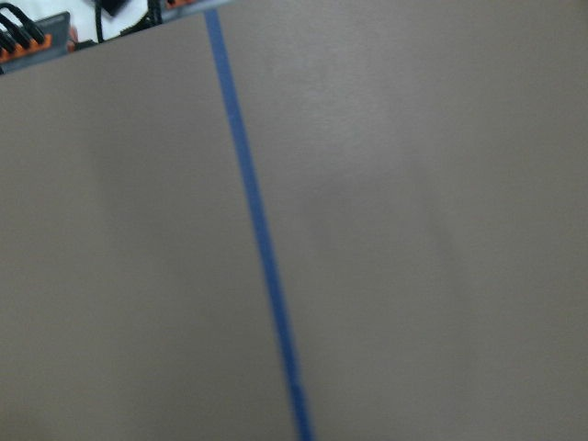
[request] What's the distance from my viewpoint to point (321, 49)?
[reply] About 11.7 inches
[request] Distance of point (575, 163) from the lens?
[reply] About 10.9 inches
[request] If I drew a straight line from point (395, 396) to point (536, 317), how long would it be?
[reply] About 4.0 inches
